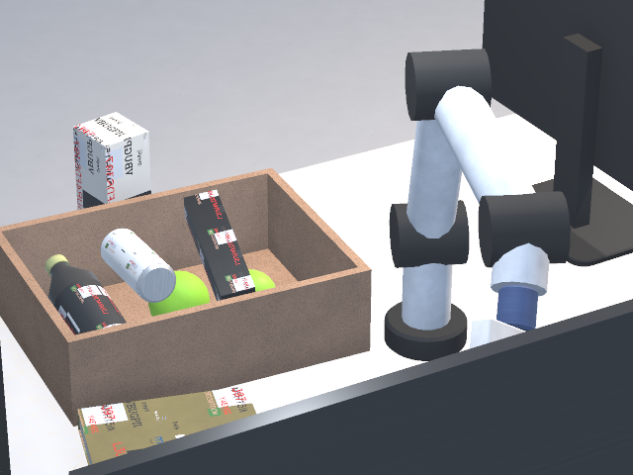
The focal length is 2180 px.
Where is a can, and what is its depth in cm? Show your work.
Position in the image: (137, 265)
Endpoints: (123, 280), (153, 250)
Span in the image = √((153 − 123)² + (280 − 250)²) = 42 px
Real span ≈ 5.3 cm
Distance = focal length × real span ÷ span in the image = 2180 × 5.3 ÷ 42 = 275.1 cm
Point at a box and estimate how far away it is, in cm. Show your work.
Position in the image: (218, 245)
Endpoints: (199, 252), (235, 238)
Span in the image = √((235 − 199)² + (252 − 238)²) = 39 px
Real span ≈ 4.9 cm
Distance = focal length × real span ÷ span in the image = 2180 × 4.9 ÷ 39 = 273.9 cm
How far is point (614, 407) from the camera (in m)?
2.262
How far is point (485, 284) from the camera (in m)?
2.918
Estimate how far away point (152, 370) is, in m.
2.637
